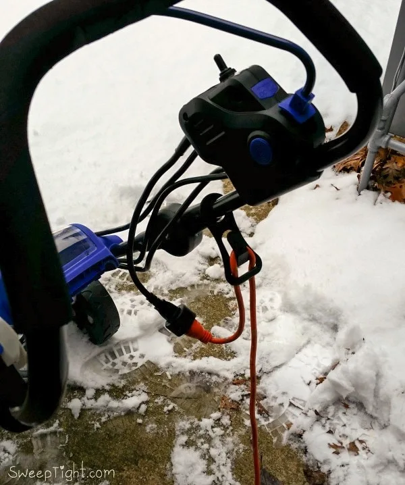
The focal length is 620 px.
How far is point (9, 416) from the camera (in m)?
0.794
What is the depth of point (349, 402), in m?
1.300
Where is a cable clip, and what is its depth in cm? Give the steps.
Pixel: (231, 240)
Edges: (206, 196), (248, 279)
Size in pixels = √((248 - 206)² + (279 - 196)²) = 93 px
Real size ≈ 14.8 cm
Depth = focal length × real size / size in pixels = 620 × 14.8 / 93 = 98.7 cm
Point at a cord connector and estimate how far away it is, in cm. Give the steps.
Pixel: (176, 317)
Edges: (158, 302), (190, 327)
Size in pixels = √((190 - 158)² + (327 - 302)²) = 41 px
Real size ≈ 7.0 cm
Depth = focal length × real size / size in pixels = 620 × 7.0 / 41 = 105.9 cm
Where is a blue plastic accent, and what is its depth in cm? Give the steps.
Pixel: (299, 106)
Edges: (279, 103), (316, 111)
Size in pixels = √((316 - 279)² + (111 - 103)²) = 38 px
Real size ≈ 4.9 cm
Depth = focal length × real size / size in pixels = 620 × 4.9 / 38 = 79.9 cm
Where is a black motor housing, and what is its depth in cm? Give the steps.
Pixel: (252, 134)
Edges: (202, 94), (310, 180)
Size in pixels = √((310 - 202)² + (180 - 94)²) = 138 px
Real size ≈ 18.5 cm
Depth = focal length × real size / size in pixels = 620 × 18.5 / 138 = 83.1 cm
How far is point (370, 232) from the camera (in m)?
1.602
